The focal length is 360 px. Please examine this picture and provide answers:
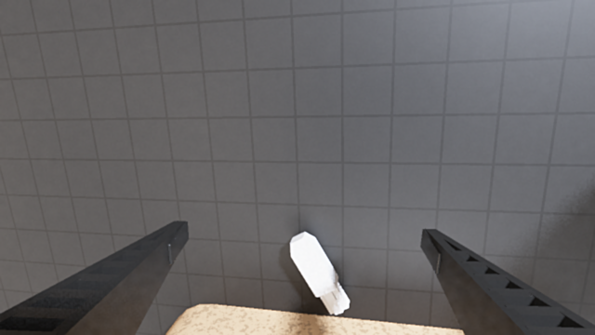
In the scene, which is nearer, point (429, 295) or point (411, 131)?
point (411, 131)

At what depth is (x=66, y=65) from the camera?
212 millimetres

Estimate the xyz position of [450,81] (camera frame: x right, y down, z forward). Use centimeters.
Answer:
(7.4, -4.2, 17.6)

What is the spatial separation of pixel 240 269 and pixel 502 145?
163 mm

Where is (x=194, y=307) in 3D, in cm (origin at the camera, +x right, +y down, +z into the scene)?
(-6.8, 9.2, 23.9)

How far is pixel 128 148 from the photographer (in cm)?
21.9

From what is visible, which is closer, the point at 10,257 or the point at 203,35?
the point at 203,35

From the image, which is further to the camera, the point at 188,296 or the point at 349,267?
the point at 188,296

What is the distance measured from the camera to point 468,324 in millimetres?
105

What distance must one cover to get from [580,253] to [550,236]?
0.02 meters

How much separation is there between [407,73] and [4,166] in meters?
0.26

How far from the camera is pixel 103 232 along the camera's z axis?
23.9 centimetres

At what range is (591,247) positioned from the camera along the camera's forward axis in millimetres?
184

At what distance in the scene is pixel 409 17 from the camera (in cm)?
17.2

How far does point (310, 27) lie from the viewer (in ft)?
0.60

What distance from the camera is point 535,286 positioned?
19.5cm

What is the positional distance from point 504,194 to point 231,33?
163 mm

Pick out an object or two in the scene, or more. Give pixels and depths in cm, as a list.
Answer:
- plug (318,272): 20.1 cm
